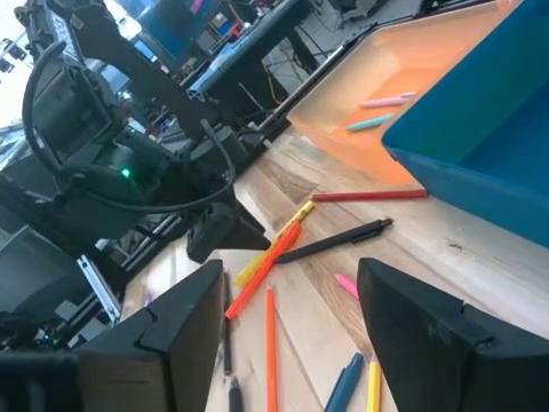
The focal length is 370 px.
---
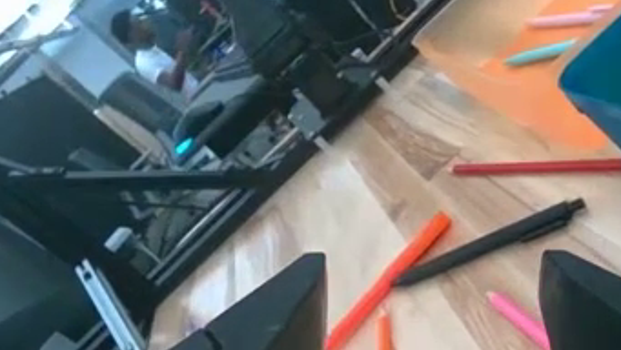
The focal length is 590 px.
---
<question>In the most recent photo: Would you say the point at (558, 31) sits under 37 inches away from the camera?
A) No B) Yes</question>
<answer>B</answer>
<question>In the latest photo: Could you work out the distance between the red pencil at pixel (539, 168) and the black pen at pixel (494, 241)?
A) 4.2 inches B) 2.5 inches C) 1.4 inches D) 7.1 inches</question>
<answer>B</answer>
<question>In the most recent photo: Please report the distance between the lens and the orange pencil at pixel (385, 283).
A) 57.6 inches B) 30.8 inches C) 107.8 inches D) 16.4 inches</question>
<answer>D</answer>
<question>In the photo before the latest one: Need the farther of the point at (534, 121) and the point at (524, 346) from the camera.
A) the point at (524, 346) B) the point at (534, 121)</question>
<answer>B</answer>
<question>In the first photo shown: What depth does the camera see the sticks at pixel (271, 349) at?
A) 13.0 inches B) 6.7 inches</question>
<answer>A</answer>
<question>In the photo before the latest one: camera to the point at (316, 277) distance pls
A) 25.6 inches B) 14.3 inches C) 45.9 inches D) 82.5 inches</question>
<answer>B</answer>
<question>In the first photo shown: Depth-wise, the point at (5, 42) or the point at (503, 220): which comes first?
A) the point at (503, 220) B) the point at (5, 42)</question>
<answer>A</answer>
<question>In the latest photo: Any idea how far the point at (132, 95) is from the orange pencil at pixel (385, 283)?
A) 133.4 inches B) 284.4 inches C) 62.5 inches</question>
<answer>A</answer>
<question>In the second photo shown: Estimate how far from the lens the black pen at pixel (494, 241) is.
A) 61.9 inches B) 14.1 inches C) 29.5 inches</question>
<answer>B</answer>
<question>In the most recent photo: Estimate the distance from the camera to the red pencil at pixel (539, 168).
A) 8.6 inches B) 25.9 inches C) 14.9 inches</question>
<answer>C</answer>
